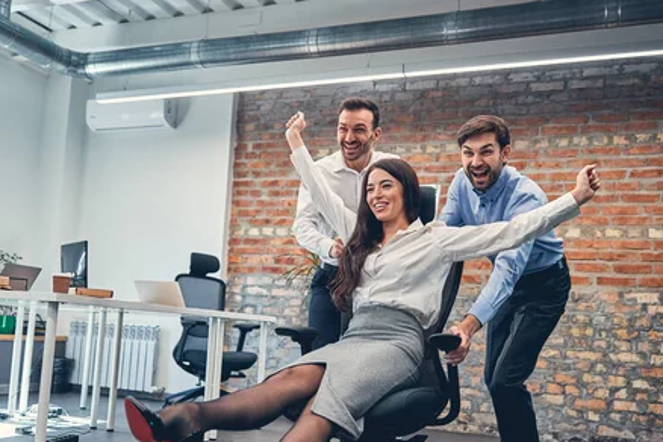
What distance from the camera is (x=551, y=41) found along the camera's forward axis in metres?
5.45

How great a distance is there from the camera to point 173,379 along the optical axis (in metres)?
5.96

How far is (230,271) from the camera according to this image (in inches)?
239

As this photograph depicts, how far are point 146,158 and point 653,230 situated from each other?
435 centimetres

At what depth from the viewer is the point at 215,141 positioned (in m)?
6.27

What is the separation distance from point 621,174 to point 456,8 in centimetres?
175

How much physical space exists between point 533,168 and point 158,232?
332 centimetres

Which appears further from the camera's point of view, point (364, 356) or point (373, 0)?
point (373, 0)

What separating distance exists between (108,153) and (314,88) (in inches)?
85.5

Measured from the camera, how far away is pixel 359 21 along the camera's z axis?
18.9ft

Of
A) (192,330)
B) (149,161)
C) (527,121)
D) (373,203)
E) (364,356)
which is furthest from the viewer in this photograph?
(149,161)

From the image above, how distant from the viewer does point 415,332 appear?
2127 millimetres

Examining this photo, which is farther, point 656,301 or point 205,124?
point 205,124

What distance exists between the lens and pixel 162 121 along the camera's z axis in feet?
20.7

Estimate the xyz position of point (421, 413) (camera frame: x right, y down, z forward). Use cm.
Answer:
(26, 55, 197)

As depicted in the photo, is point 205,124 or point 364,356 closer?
point 364,356

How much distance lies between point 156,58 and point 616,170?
369cm

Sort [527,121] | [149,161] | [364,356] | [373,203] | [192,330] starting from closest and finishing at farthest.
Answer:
[364,356] < [373,203] < [192,330] < [527,121] < [149,161]

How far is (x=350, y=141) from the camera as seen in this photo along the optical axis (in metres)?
2.70

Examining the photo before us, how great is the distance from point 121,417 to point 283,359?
1541 mm

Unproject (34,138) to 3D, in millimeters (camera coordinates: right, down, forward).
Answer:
(-2885, -802, 6575)

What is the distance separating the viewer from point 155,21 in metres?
6.40

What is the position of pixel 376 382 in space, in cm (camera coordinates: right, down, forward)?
(12, 45, 191)
